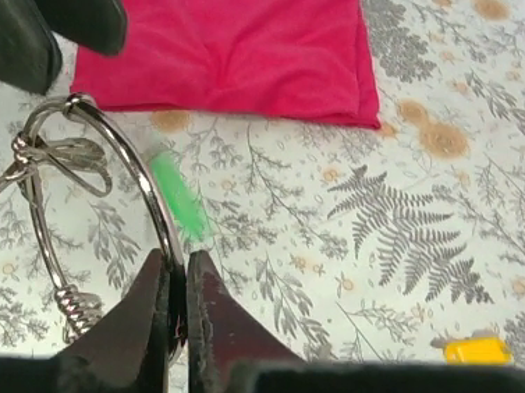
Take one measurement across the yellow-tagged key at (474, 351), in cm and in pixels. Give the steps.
True size ~ 4.7 cm
Edges: (444, 351), (508, 351)
Size in pixels = 508 - 444 = 64 px
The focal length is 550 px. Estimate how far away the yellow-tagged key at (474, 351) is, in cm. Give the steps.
Distance = focal length * true size / size in pixels = 550 * 4.7 / 64 = 40.4 cm
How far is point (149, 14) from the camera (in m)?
0.58
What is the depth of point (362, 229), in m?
0.47
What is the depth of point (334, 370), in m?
0.03
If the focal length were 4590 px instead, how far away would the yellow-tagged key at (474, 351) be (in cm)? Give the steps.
Distance = focal length * true size / size in pixels = 4590 * 4.7 / 64 = 337.1 cm
